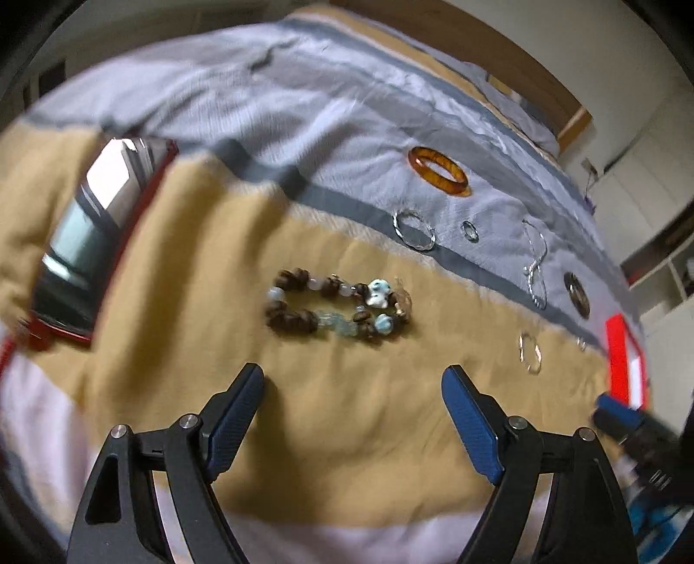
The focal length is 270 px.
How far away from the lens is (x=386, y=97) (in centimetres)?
35.1

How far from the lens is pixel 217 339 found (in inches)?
4.54

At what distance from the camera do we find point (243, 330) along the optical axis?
12.2cm

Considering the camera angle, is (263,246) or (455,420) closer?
(455,420)

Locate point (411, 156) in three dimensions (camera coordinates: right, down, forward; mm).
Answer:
(64, -150, 258)

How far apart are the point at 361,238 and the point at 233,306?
93mm

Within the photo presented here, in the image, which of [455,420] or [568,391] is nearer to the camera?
[455,420]

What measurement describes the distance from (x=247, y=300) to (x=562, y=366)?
0.943 ft

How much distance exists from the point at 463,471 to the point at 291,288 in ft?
0.47

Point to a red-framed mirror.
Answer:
[93,234]

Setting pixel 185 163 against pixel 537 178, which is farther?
pixel 537 178

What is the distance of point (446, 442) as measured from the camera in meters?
0.13

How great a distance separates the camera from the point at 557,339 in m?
0.22

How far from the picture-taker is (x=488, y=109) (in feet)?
2.87

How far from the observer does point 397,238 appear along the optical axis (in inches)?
7.36

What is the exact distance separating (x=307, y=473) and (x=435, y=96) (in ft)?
2.47

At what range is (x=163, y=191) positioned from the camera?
5.01 inches

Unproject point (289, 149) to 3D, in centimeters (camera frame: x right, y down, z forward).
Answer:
(-4.9, -11.3, 18.1)
